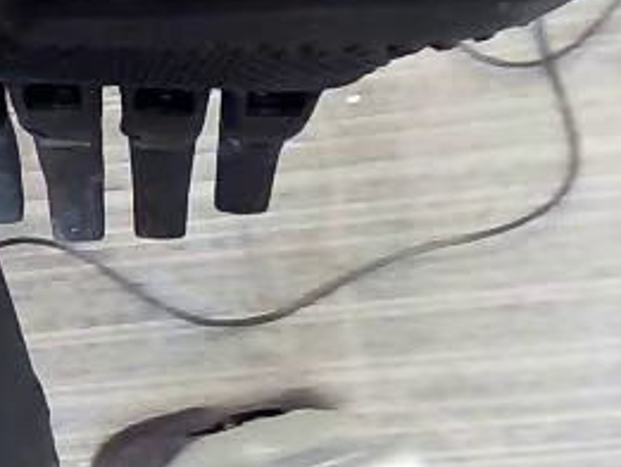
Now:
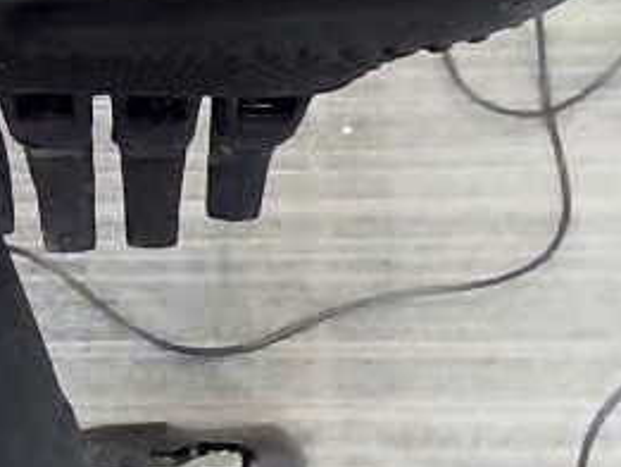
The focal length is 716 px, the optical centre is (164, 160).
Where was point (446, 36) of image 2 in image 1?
on the gripper
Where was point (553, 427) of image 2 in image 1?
[581, 367]
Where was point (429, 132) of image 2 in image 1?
[432, 91]
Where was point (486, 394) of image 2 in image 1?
[513, 340]
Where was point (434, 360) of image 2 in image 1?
[458, 312]
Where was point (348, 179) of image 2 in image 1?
[357, 144]
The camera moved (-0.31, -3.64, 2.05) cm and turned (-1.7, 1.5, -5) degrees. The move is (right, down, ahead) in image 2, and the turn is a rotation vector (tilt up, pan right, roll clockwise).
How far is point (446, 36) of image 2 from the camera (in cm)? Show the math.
Match in image 1: it moves with the camera, so can't triangulate
Estimated depth ~ 7.5 cm
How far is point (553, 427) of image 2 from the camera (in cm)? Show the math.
Match in image 1: (581, 367)
Lens distortion: small
Without the rotation = (581, 367) rotated by (1.7, -1.5, 5) degrees = (535, 375)
Parallax in y = 375 - 427 = -52 px
Pixels from centre = 375 - 160 = 215 px
Depth = (focal length * move down - pixels from centre * move ahead) / parallax = (716 * (-3.64) - 215 * 2.05) / (-52) = (-2606.24 - 440.75) / (-52) = -3046.99 / (-52) = 58.6 cm
